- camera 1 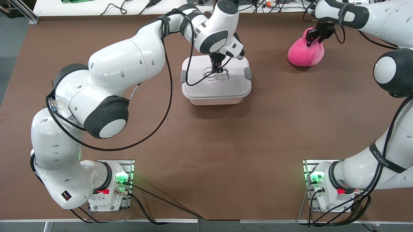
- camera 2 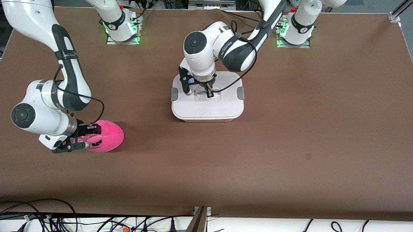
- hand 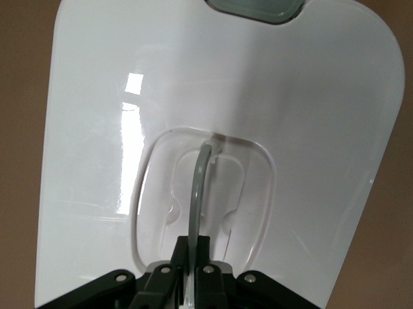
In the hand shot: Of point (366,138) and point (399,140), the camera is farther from point (399,140).
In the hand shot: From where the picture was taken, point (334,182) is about 18.2 centimeters away.
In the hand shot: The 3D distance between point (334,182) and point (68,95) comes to 19.3 centimeters.
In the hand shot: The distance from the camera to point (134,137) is 17.1 centimeters.
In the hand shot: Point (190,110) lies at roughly 16.7 centimeters from the camera.
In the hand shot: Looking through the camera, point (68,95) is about 16.1 centimeters away.
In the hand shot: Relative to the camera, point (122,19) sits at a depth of 15.1 centimeters.
